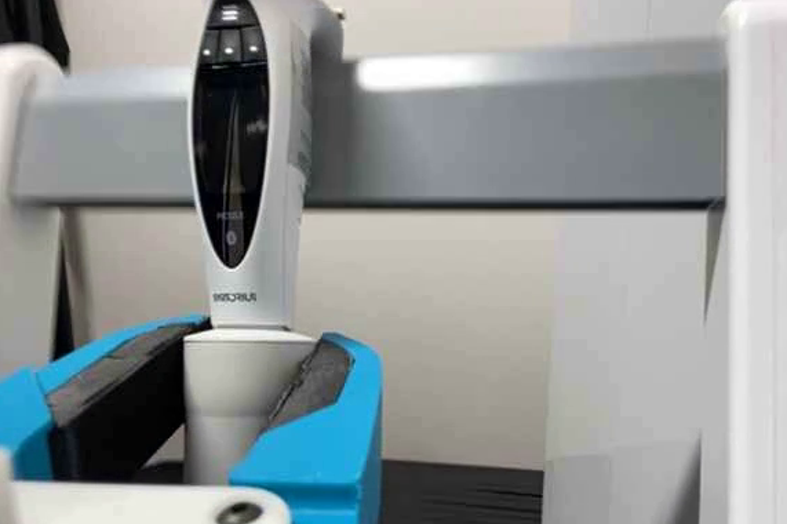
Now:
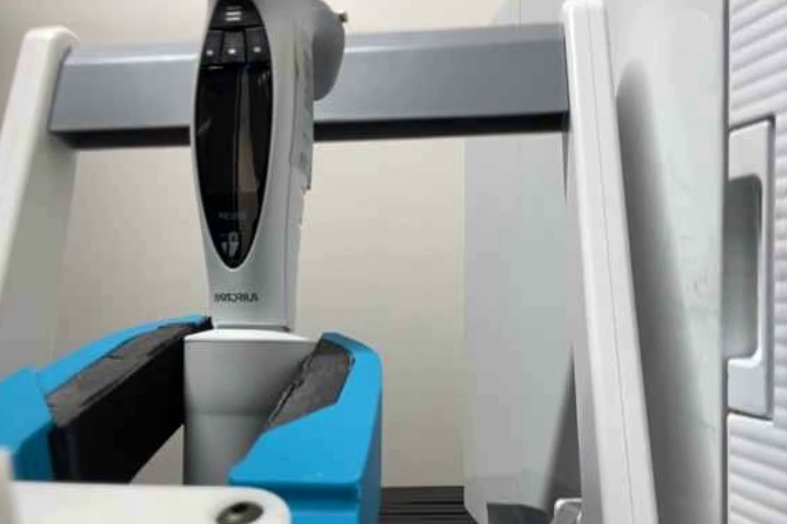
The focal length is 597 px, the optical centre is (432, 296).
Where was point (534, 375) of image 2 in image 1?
[630, 451]
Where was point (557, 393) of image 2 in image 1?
[659, 497]
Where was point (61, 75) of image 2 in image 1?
[24, 116]
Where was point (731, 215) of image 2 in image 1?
out of view
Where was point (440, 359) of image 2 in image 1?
[525, 322]
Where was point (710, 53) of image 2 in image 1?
out of view
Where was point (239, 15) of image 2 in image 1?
moved
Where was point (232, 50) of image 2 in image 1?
moved
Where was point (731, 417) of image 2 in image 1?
out of view
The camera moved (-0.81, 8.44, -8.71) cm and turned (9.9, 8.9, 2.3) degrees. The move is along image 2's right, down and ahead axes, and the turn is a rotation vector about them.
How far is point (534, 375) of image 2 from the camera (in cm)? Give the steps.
Match in image 1: (630, 451)
Lens distortion: small
Without the rotation = (630, 451) rotated by (-9.9, -8.9, -2.3) degrees = (548, 552)
Parallax in y = 552 − 375 = 177 px
Pixels from centre = 552 − 296 = 256 px
Depth = (focal length × move down − pixels from centre × move ahead) / parallax = (597 × 8.44 − 256 × (-8.71)) / 177 = (5038.68 − (-2229.76)) / 177 = 7268.44 / 177 = 41.1 cm
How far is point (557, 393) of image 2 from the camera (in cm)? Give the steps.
Match in image 1: (659, 497)
Lens distortion: small
Without the rotation = (659, 497) rotated by (-9.9, -8.9, -2.3) degrees = (580, 599)
Parallax in y = 599 − 393 = 206 px
Pixels from centre = 599 − 296 = 303 px
Depth = (focal length × move down − pixels from centre × move ahead) / parallax = (597 × 8.44 − 303 × (-8.71)) / 206 = (5038.68 − (-2639.13)) / 206 = 7677.81 / 206 = 37.3 cm
